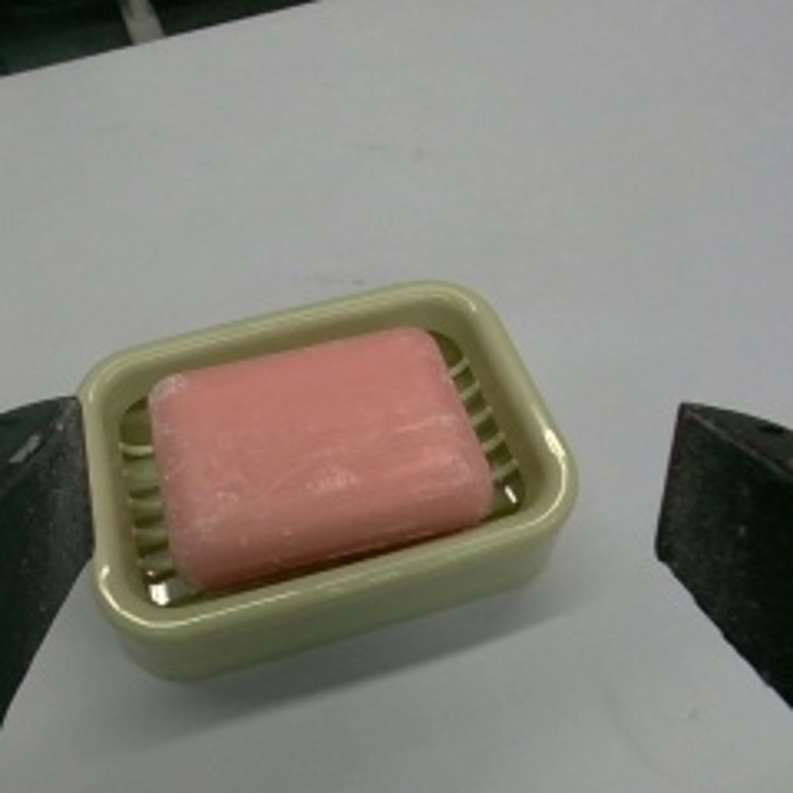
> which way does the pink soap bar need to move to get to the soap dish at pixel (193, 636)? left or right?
left
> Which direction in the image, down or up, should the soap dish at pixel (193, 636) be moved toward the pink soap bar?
up
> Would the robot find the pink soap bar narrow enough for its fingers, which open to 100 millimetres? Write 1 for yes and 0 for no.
1
